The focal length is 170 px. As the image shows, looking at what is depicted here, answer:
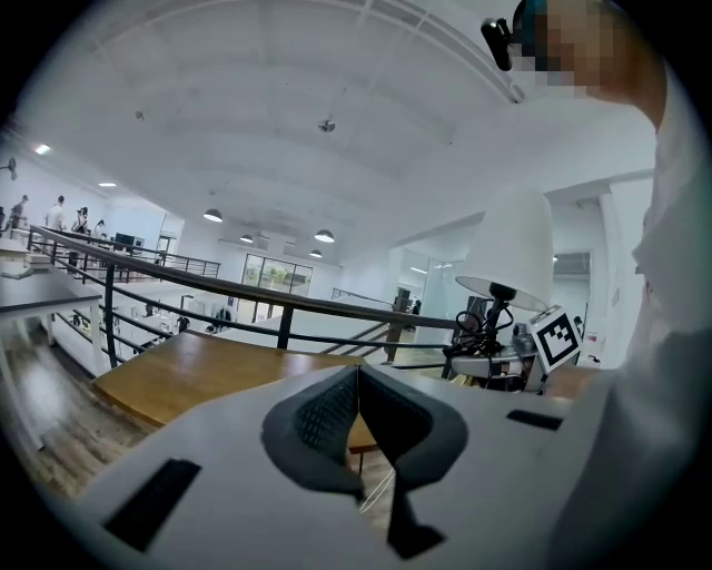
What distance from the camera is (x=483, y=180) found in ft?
4.68

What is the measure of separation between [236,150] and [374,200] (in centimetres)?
373.4

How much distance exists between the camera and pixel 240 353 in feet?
2.20

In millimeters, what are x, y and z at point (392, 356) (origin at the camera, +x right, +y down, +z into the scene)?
(616, 1245, 2783)

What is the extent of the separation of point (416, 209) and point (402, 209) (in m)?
0.52

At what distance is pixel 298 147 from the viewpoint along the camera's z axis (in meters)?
2.79

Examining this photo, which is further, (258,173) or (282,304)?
(258,173)

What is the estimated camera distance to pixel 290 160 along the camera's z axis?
319.8 cm

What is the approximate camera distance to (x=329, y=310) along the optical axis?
0.98 m

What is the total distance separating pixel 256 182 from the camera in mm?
3962

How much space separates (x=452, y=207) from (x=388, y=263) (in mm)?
2178

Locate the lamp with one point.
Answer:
(506, 249)

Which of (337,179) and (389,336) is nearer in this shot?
(389,336)

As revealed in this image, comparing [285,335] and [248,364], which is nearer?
[248,364]

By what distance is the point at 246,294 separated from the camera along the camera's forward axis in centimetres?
84.1

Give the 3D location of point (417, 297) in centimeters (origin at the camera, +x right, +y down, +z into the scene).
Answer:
(173.9, 34.6, 464.8)

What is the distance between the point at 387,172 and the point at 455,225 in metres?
2.19

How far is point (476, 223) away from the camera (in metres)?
1.69
